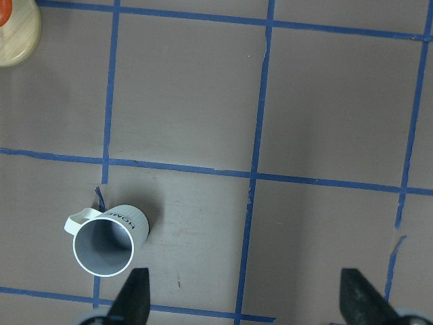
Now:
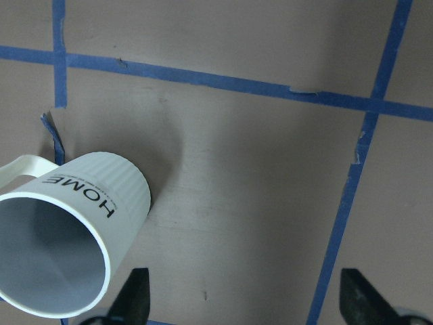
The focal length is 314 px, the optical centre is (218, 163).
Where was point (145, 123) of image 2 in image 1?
[146, 189]
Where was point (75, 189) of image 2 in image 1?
[118, 216]
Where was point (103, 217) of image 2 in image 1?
[131, 228]
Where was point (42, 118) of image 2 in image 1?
[95, 189]
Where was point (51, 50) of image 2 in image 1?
[102, 157]
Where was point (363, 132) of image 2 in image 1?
[250, 187]
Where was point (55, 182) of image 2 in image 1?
[110, 214]
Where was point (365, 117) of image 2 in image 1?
[249, 180]
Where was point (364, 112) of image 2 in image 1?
[249, 178]
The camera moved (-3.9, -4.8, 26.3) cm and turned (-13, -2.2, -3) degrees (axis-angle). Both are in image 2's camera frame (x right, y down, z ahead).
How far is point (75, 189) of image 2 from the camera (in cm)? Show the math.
Match in image 1: (118, 216)
Lens distortion: small
Without the rotation = (118, 216) rotated by (13, 2.2, 3) degrees = (131, 139)
Parallax in x = 131 - 75 = 56 px
Pixels from centre = 131 - 218 = -87 px
Depth = (focal length * move right - pixels from centre * move ahead) / parallax = (314 * (-3.9) - (-87) * 26.3) / 56 = (-1224.6 - (-2288.1)) / 56 = 1063.5 / 56 = 19.0 cm
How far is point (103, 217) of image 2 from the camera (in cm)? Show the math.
Match in image 1: (131, 228)
Lens distortion: small
Without the rotation = (131, 228) rotated by (13, 2.2, 3) degrees = (144, 151)
Parallax in y = 151 - 217 = -66 px
Pixels from centre = 151 - 163 = -12 px
Depth = (focal length * move down - pixels from centre * move ahead) / parallax = (314 * (-4.8) - (-12) * 26.3) / (-66) = (-1507.2 - (-315.6)) / (-66) = -1191.6 / (-66) = 18.1 cm
